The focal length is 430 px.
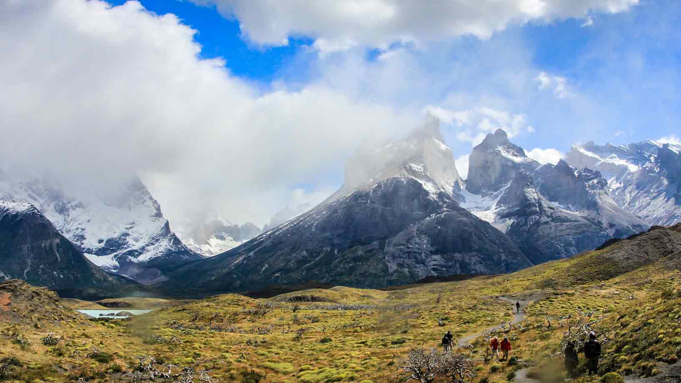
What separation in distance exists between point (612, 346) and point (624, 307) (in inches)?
908

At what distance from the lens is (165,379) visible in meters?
36.2

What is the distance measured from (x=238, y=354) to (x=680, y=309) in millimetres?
41155

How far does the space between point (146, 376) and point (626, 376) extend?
34.7 m

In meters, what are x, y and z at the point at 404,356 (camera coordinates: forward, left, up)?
(41.83, -6.26, -16.05)

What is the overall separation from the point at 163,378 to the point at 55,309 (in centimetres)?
2141

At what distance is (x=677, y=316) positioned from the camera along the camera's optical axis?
93.2ft

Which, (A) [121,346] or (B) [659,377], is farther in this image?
(A) [121,346]

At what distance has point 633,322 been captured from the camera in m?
31.5

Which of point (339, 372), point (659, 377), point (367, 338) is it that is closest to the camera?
point (659, 377)

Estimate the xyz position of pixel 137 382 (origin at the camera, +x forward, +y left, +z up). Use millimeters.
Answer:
(34818, 16443, -15456)

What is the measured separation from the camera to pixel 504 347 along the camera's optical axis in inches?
1322

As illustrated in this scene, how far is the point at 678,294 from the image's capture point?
114ft

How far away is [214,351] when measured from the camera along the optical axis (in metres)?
47.6

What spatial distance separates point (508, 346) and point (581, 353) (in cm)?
573

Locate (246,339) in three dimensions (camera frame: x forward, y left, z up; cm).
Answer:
(6094, 1331, -2092)

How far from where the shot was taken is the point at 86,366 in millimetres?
35521

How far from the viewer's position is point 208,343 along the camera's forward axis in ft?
172

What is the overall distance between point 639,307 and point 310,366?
3079 cm

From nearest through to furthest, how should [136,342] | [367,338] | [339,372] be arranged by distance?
1. [339,372]
2. [136,342]
3. [367,338]

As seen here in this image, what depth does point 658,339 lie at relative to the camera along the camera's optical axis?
26.0 m

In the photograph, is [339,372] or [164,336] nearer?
[339,372]
